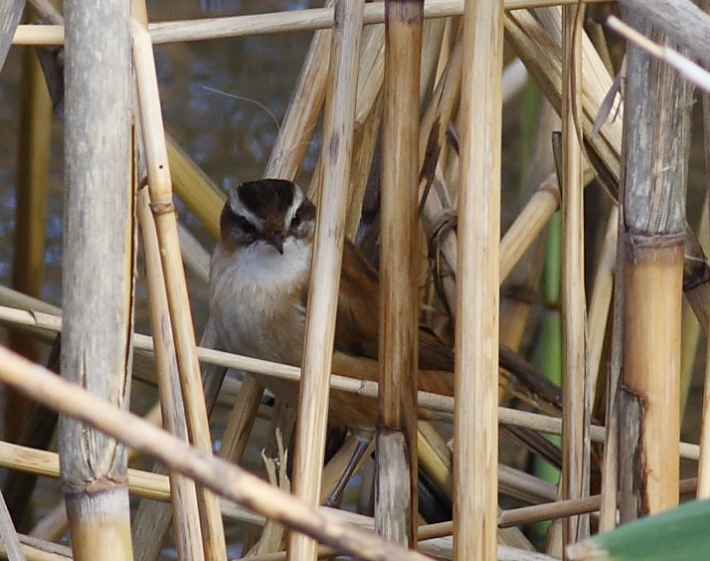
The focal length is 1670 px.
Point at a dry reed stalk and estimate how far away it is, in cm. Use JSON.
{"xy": [343, 381], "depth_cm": 50.6}
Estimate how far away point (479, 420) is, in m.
0.432
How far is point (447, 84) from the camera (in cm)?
55.3
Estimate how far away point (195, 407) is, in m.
0.432
